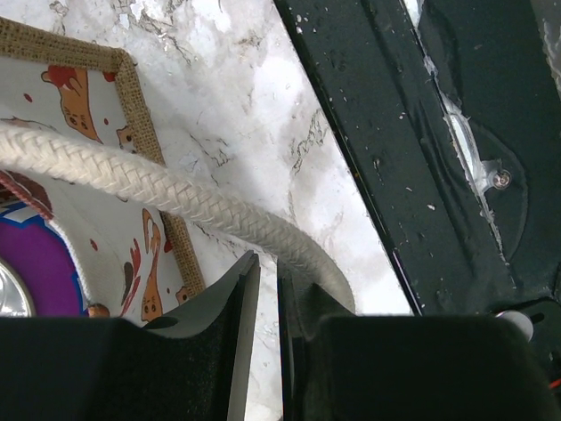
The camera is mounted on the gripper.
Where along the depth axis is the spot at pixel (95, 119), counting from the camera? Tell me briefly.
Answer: 17.9 cm from the camera.
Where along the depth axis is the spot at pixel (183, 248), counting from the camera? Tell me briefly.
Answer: 22.9 cm from the camera.
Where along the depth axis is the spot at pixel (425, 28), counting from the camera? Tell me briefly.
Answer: 19.9 cm from the camera.
